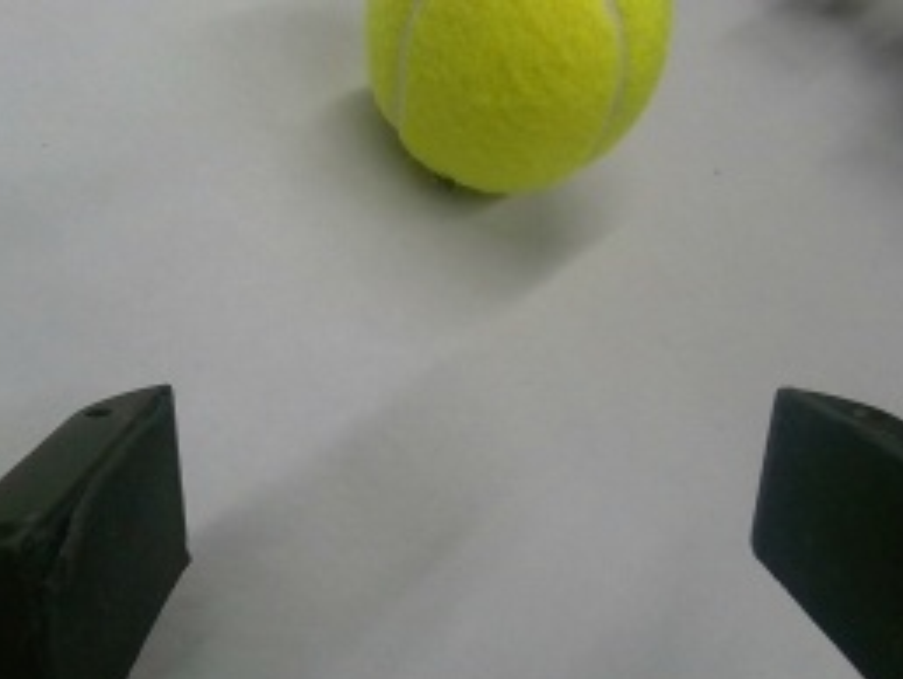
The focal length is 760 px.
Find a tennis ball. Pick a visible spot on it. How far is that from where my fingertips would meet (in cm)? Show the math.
Where the fingertips would meet: at (460, 433), depth: about 11.2 cm
Tennis ball: at (512, 78), depth: about 14.5 cm
Forward = object depth - fingertip depth = 14.5 - 11.2 = 3.3 cm
Right of the fingertips: about 1.3 cm
Down from the fingertips: about -6.7 cm
Distance = sqrt(forward^2 + right^2 + down^2) = sqrt(3.3^2 + 1.3^2 + (-6.7)^2) = 7.6 cm
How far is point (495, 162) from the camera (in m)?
0.161
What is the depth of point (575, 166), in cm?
16.7
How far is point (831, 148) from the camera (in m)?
0.274
